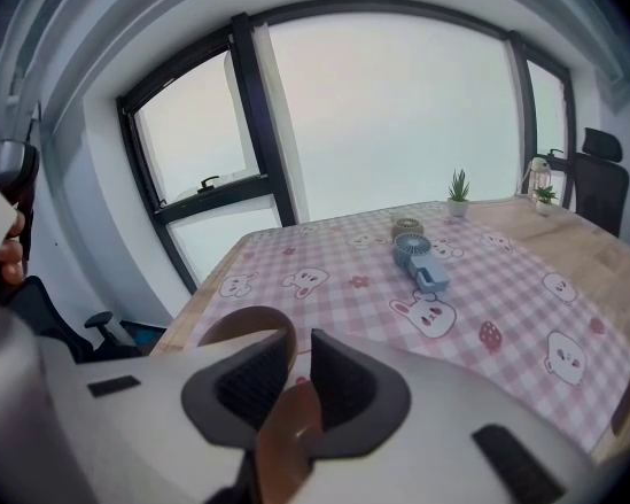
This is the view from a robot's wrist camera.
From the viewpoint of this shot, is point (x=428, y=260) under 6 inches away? Nope.
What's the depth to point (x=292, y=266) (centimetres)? 37.7 centimetres.
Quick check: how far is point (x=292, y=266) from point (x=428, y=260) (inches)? 10.5 inches.
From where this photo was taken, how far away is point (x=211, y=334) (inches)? 6.9 inches.
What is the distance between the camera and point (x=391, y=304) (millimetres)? 236 millimetres.
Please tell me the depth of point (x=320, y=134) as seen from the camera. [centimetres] 74.0 centimetres.
